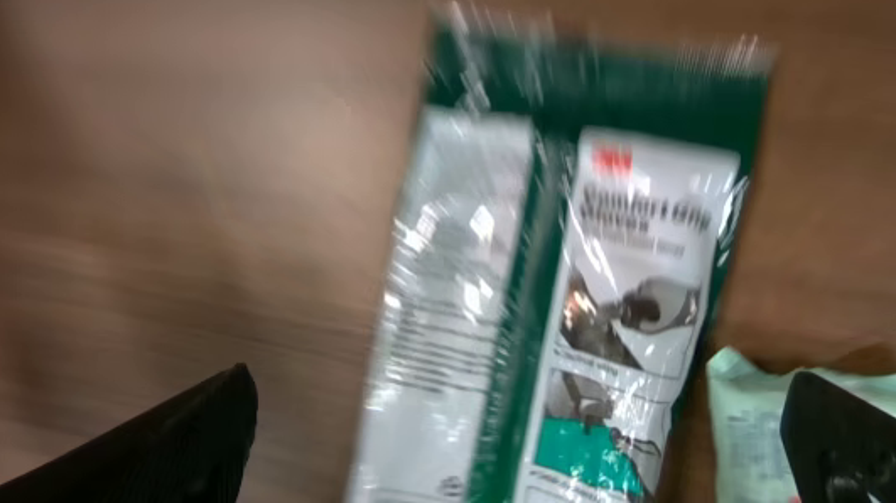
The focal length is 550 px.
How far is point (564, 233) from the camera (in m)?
0.224
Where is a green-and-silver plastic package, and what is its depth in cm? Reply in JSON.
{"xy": [582, 166], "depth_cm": 22.7}
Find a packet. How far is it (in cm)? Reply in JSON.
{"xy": [748, 392], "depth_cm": 19.3}
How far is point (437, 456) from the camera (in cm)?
23.1
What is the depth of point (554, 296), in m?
0.222
